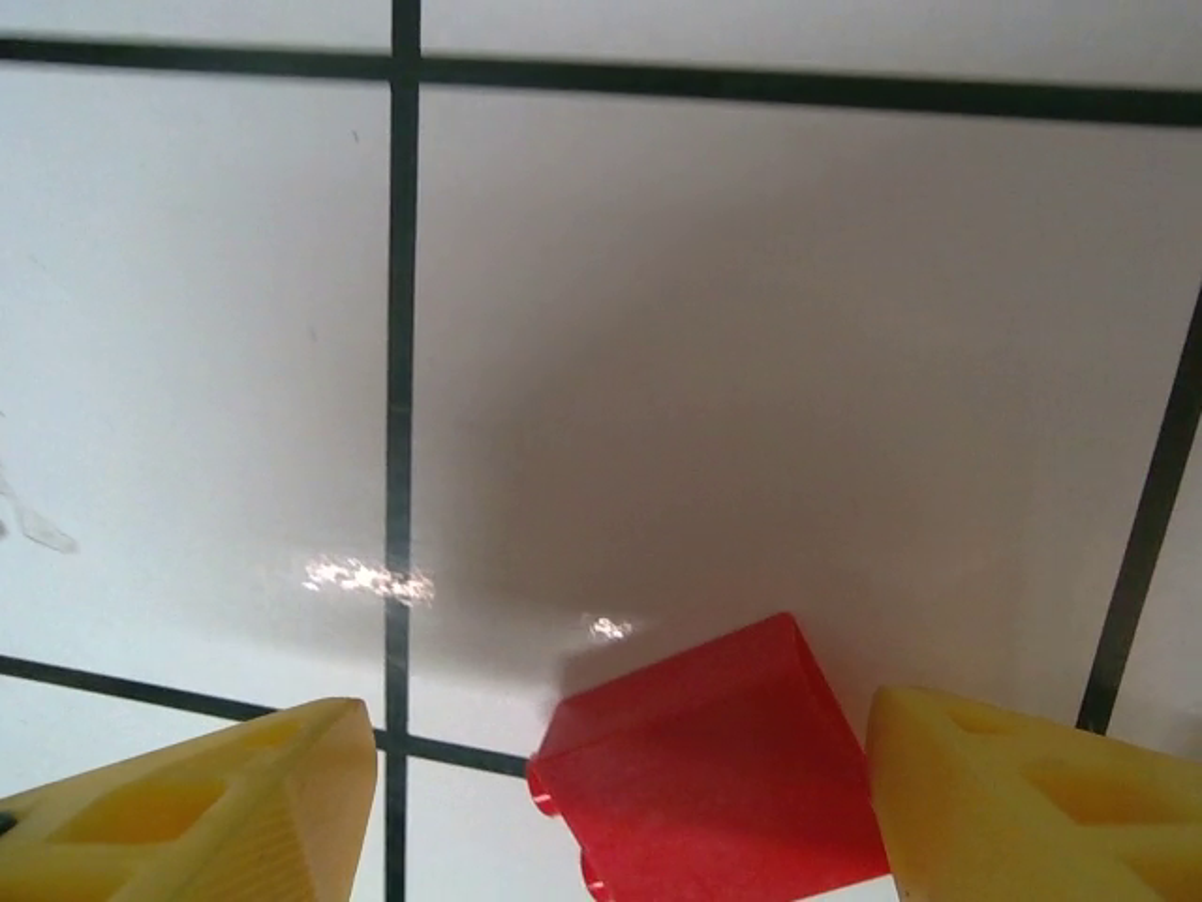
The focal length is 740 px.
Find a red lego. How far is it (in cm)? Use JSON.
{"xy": [703, 775], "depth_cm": 9.6}
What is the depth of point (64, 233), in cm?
10.9
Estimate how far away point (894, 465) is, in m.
0.10
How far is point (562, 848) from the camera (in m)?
0.12
